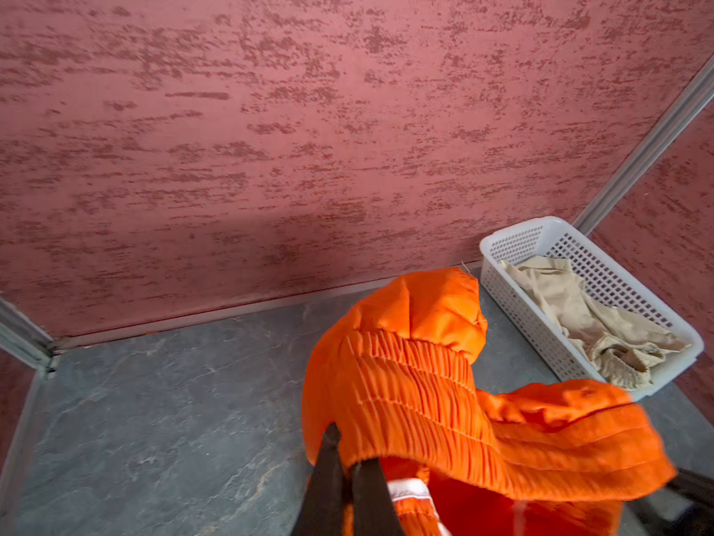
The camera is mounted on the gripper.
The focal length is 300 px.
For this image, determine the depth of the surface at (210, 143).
Its depth is about 36.5 cm.

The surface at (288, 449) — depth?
46.3 cm, roughly.

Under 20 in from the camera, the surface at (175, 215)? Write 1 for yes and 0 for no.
1

